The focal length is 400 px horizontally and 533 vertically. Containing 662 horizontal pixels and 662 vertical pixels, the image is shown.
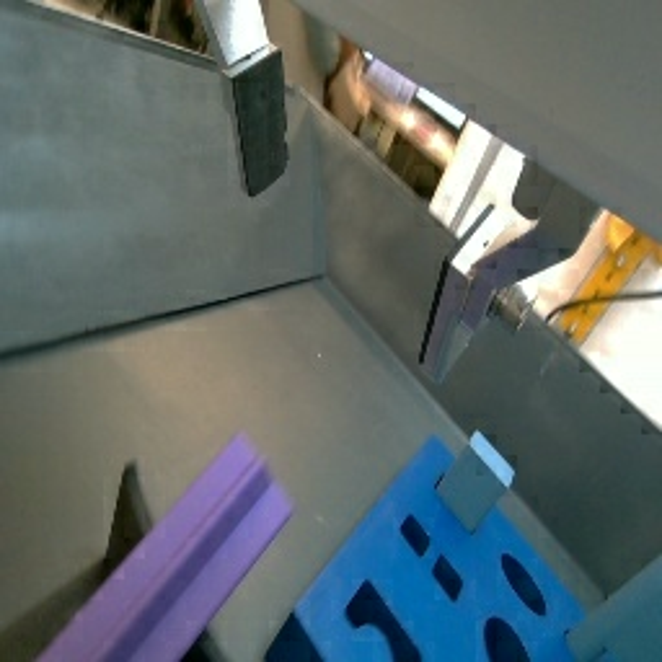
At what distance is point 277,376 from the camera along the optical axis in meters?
0.441

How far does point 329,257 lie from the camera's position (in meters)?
0.629

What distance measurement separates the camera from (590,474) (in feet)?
1.553

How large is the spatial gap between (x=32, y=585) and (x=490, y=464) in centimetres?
32.6

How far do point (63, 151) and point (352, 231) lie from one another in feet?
1.238

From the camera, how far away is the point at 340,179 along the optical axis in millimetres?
615

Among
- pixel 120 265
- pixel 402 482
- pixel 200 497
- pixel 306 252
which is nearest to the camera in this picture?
pixel 200 497

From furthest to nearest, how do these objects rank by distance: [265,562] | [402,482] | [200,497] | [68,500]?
1. [402,482]
2. [265,562]
3. [68,500]
4. [200,497]

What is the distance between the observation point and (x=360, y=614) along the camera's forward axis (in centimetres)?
28.5

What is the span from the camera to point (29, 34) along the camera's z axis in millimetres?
331

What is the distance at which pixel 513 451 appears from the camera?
0.513m

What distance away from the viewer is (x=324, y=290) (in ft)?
1.976

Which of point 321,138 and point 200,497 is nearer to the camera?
point 200,497

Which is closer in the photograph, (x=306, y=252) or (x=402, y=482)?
(x=402, y=482)

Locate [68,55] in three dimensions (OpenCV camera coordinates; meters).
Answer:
(-0.225, -0.183, 0.353)

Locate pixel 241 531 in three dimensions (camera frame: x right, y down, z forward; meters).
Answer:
(-0.039, 0.072, 0.193)

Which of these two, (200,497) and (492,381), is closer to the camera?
(200,497)

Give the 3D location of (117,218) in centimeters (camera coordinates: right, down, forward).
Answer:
(-19.3, -7.9, 37.6)

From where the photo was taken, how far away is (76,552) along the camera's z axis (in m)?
0.251

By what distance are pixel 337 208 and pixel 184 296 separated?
280 mm

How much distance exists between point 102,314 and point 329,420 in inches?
9.22

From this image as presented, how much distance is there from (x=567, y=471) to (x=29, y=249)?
583 millimetres

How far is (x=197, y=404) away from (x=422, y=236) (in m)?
0.351
